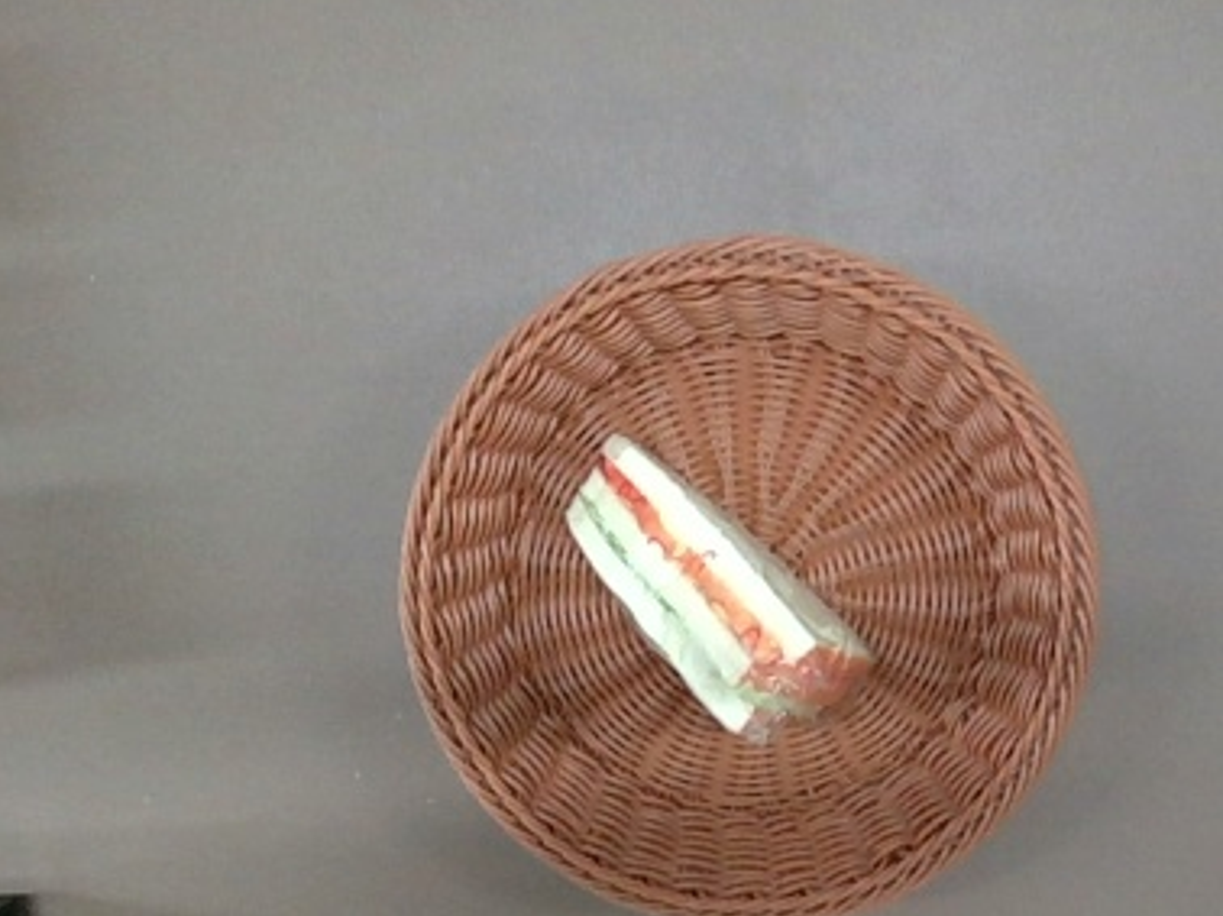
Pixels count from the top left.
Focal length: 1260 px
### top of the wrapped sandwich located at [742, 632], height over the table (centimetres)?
about 12.9cm

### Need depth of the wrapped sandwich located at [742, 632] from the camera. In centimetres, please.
about 46.4cm

